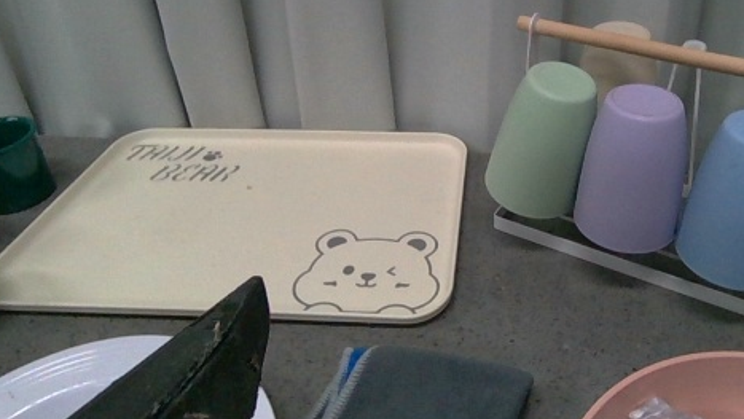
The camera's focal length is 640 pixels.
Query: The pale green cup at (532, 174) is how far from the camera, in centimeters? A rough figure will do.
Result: approximately 49 cm
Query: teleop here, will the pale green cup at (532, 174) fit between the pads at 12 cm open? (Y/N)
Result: Y
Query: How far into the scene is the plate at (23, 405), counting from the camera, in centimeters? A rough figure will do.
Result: approximately 39 cm
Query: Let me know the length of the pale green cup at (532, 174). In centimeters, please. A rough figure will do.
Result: approximately 12 cm
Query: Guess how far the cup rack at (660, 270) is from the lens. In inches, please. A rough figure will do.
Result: approximately 20 in
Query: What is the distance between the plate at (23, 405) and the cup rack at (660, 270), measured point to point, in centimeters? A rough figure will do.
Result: approximately 45 cm
